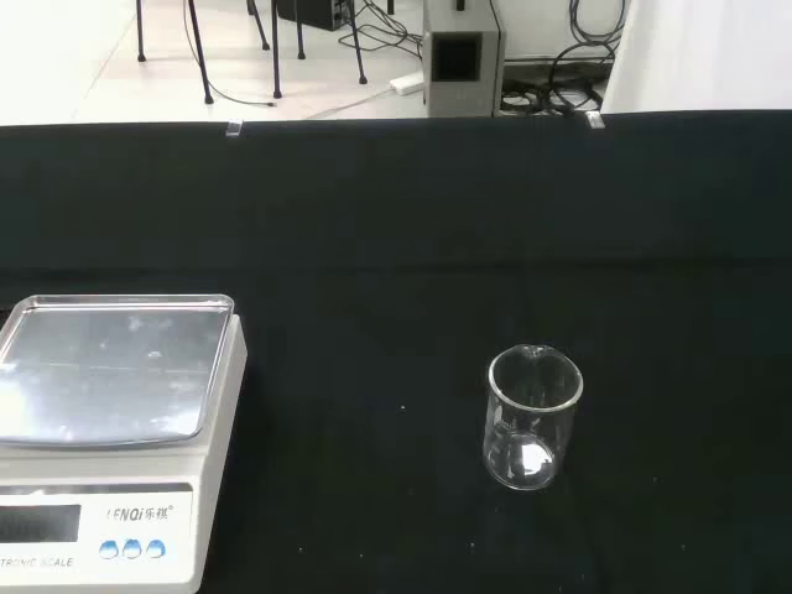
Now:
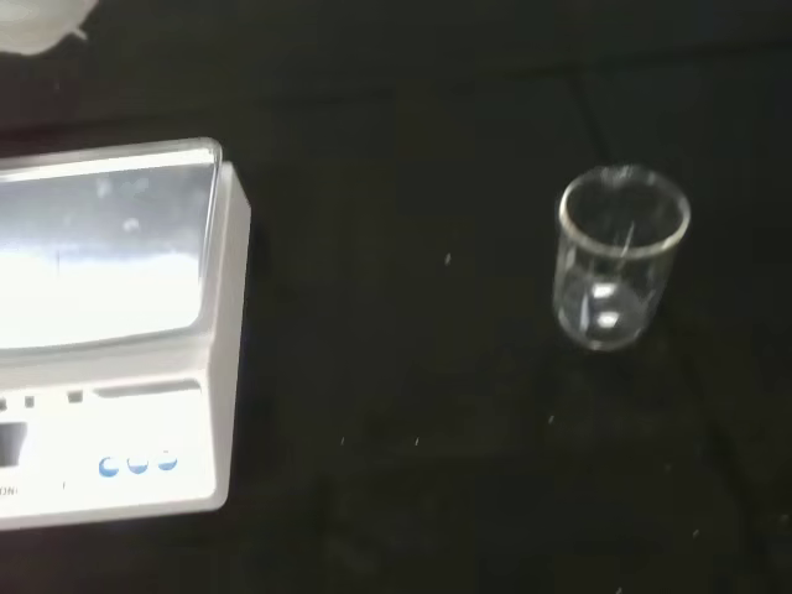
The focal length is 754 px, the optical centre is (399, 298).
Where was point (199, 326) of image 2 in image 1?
[198, 438]
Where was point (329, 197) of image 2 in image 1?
[313, 348]
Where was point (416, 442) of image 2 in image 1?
[362, 553]
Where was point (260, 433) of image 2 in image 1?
[234, 536]
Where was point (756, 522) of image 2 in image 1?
out of view
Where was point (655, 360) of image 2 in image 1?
[560, 503]
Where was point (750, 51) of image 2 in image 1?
[656, 269]
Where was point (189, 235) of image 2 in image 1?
[201, 367]
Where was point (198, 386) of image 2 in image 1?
[191, 489]
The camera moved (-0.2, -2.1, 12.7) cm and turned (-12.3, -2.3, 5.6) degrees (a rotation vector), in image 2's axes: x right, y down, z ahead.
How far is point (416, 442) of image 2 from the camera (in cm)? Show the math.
Same point in image 1: (362, 553)
Lens distortion: small
Without the rotation = (362, 553) rotated by (12.3, 2.3, -5.6) degrees = (410, 383)
Shift in y = 383 - 442 = -59 px
Pixels from centre = 383 - 298 = 85 px
Depth = (focal length · move down - pixels from centre · move ahead) / shift = (754 · (-2.1) - 85 · 12.7) / (-59) = (-1583.4 - 1079.5) / (-59) = -2662.9 / (-59) = 45.1 cm
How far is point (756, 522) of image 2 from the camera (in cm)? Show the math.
Same point in image 1: out of view, so can't triangulate
Depth ≈ 40.0 cm
